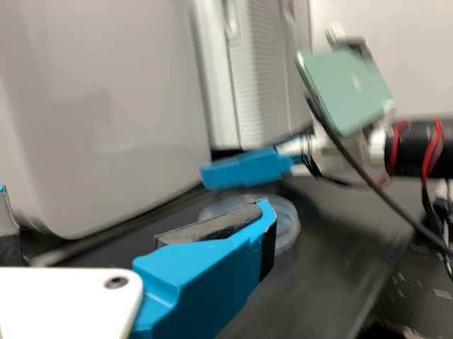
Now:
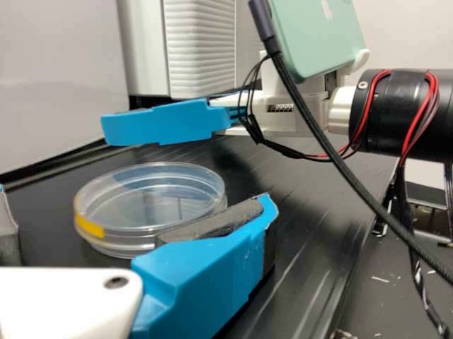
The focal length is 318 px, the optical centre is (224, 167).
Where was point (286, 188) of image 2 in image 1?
[343, 212]
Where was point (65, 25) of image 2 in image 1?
[170, 107]
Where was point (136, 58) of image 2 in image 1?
[214, 122]
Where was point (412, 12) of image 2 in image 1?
[445, 55]
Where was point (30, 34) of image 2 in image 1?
[150, 117]
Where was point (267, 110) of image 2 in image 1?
[322, 153]
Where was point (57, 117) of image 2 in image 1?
[166, 171]
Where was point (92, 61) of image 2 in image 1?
[186, 130]
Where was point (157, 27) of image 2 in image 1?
[229, 99]
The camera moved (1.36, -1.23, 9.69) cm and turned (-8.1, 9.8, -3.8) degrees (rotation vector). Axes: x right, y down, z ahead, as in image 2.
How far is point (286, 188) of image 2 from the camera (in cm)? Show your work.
In image 1: (343, 212)
Lens distortion: small
Without the rotation = (343, 212) rotated by (8.1, -9.8, 3.8) degrees = (282, 171)
Parallax in y = 171 - 188 = -17 px
Pixels from centre = 171 - 167 = 4 px
Depth = (focal length · move down - pixels from centre · move ahead) / parallax = (318 · (-1.23) - 4 · 9.69) / (-17) = (-391.14 - 38.76) / (-17) = -429.9 / (-17) = 25.3 cm
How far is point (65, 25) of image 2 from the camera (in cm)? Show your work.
In image 1: (170, 107)
Lens distortion: small
Without the rotation = (170, 107) rotated by (8.1, -9.8, 3.8) degrees = (114, 49)
Parallax in x = 114 - 65 = 49 px
Pixels from centre = 114 - 224 = -110 px
Depth = (focal length · move right - pixels from centre · move ahead) / parallax = (318 · 1.36 - (-110) · 9.69) / 49 = (432.48 - (-1065.9)) / 49 = 1498.38 / 49 = 30.6 cm
